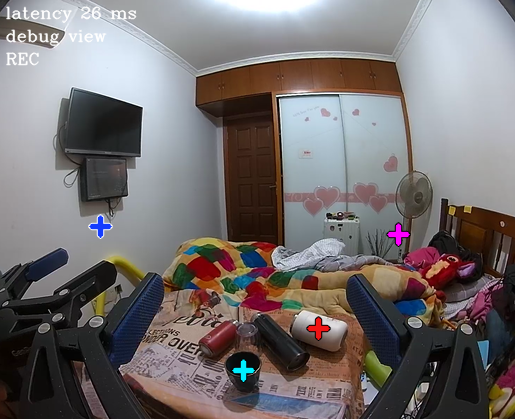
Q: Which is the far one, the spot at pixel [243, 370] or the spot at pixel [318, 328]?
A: The spot at pixel [318, 328], by depth.
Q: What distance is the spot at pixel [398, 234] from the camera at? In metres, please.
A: It's 2.05 m away.
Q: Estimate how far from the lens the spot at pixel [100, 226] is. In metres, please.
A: About 1.25 m from the camera.
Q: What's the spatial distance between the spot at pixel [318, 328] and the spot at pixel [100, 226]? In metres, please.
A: Somewhere around 1.51 m.
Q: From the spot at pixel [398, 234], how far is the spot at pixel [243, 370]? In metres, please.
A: ~2.33 m
